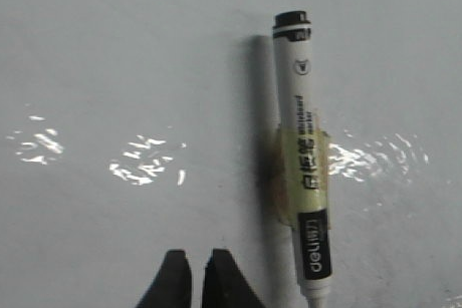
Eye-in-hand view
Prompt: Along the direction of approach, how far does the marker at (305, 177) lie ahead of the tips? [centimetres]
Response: 8.1 cm

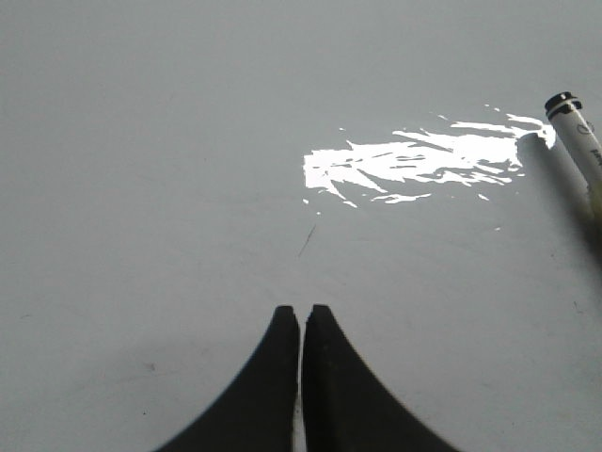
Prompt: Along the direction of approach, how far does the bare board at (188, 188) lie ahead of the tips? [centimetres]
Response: 11.6 cm

